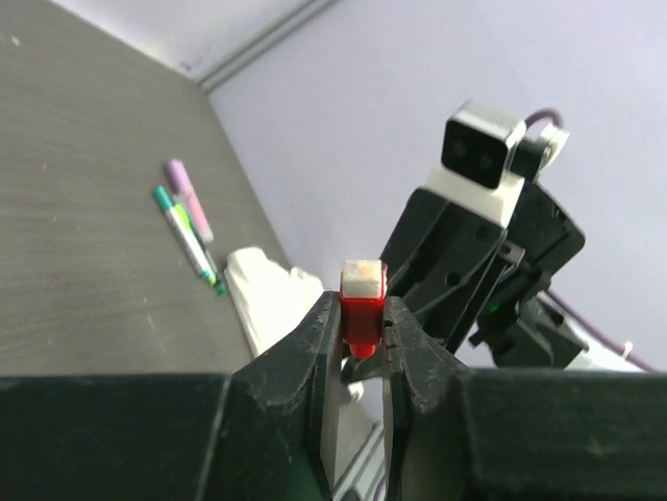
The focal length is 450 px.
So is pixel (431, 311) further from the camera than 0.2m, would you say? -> yes
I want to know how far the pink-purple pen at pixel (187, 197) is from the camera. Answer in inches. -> 23.6
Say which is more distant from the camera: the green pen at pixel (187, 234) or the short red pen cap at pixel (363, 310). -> green pen
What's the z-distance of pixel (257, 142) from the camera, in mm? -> 870
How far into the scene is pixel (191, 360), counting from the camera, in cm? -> 47.2
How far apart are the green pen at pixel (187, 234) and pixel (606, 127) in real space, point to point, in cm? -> 64.0
